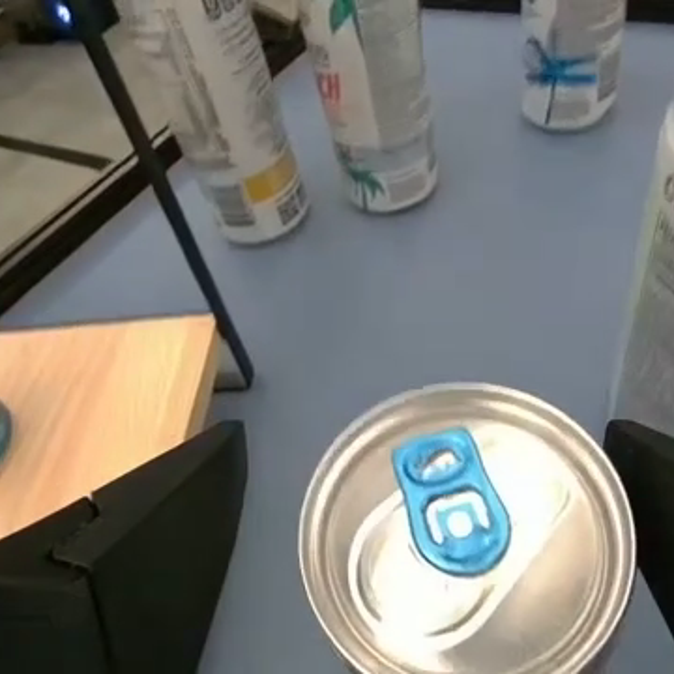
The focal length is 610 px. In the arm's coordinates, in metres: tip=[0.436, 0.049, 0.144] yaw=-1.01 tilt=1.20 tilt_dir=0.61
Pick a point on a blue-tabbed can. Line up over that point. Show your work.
Blue-tabbed can: pixel (461, 545)
Spot straight below the gripper: (425, 449)
Gap right in the picture: about 0.004 m
Gap up in the picture: about -0.022 m
Picture right, in the arm's axes = (cos(yaw), sin(yaw)) = (cos(-1.01), sin(-1.01)) = (0.532, -0.847)
Picture up, in the arm's axes = (-sin(yaw), cos(yaw)) = (0.847, 0.532)
Move = gap right * picture right + gap up * picture up = 0.004 * (0.532, -0.847) + (-0.022) * (0.847, 0.532) = (-0.017, -0.015) m
Goal = tip + move = (0.436, 0.049) + (-0.017, -0.015) = (0.419, 0.034) m
Distance to move = sqrt((-0.017)^2 + (-0.015)^2) = 0.023 m
Lined up before moving (within 0.02 m)? 0.023 >= 0.02, so no
